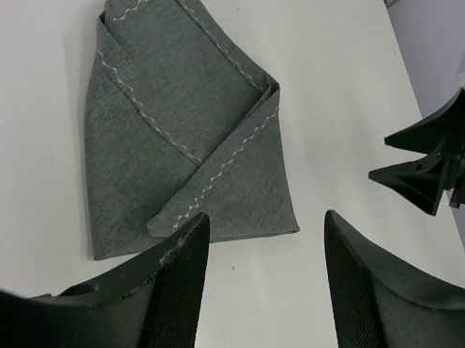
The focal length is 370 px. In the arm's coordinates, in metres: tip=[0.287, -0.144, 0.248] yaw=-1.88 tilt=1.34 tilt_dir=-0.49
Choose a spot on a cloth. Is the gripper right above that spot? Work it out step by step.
Cloth: at (182, 132)
Spot straight below the gripper: (101, 273)
Gap right in the image: about 0.060 m
Gap up in the image: about 0.155 m
Image right, in the arm's axes = (cos(yaw), sin(yaw)) = (cos(-1.88), sin(-1.88)) = (-0.304, -0.953)
Image up, in the arm's axes = (-sin(yaw), cos(yaw)) = (0.953, -0.304)
Move = gap right * image right + gap up * image up = 0.060 * (-0.304, -0.953) + 0.155 * (0.953, -0.304) = (0.129, -0.104) m
Target = tip + move = (0.287, -0.144) + (0.129, -0.104) = (0.416, -0.248) m
Length of the move = sqrt(0.129^2 + (-0.104)^2) = 0.166 m
Lined up (within 0.02 m)? 0.166 >= 0.02, so no
